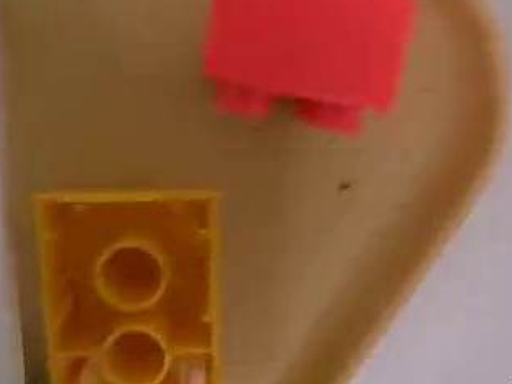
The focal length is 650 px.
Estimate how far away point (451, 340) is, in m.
0.154
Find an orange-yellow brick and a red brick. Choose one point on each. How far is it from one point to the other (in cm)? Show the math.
Orange-yellow brick: at (135, 350), depth ≈ 12.4 cm
Red brick: at (311, 35), depth ≈ 10.4 cm
Gap across the image ≈ 6.4 cm
Depth gap = 12.4 - 10.4 = 2.0 cm
Total distance = sqrt(gap across the image^2 + depth gap^2) = sqrt(6.4^2 + 2.0^2) = 6.7 cm
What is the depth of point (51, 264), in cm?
11.6
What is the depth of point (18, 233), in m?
0.138
